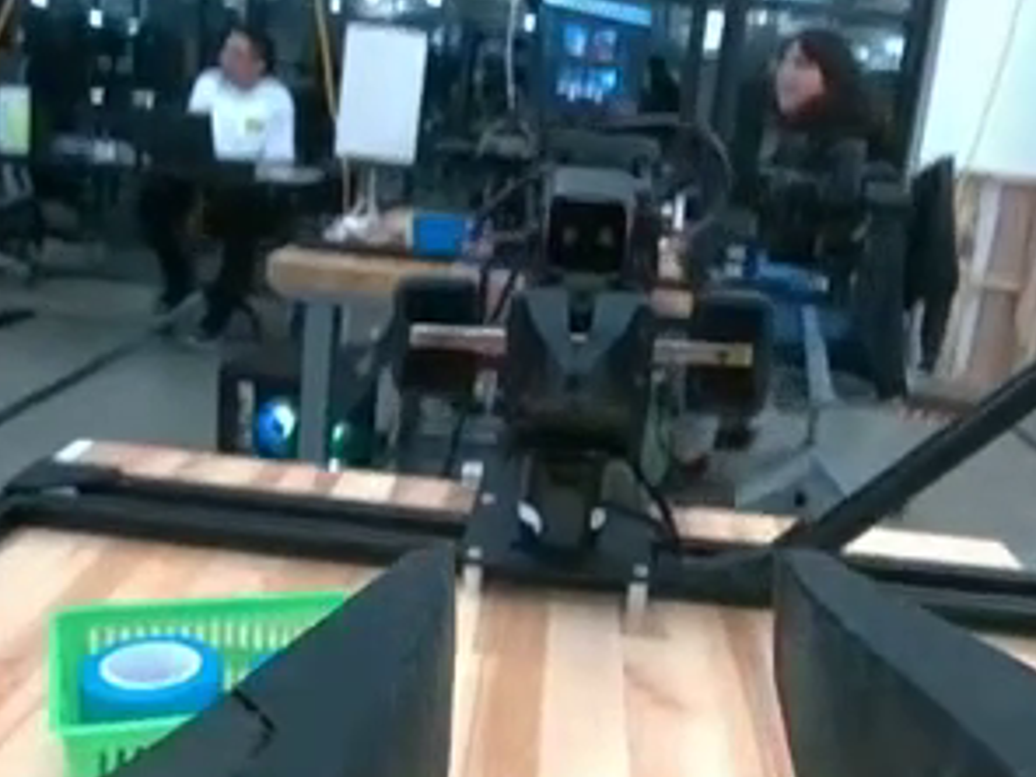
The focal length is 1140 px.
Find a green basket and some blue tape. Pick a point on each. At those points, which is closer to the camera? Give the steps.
Green basket: at (236, 628), depth ≈ 55.6 cm
Blue tape: at (155, 673), depth ≈ 49.3 cm
Depths: 49.3 < 55.6
Closer: blue tape
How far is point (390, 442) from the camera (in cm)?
295.1
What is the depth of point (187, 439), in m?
3.726
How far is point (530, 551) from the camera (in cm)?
74.3
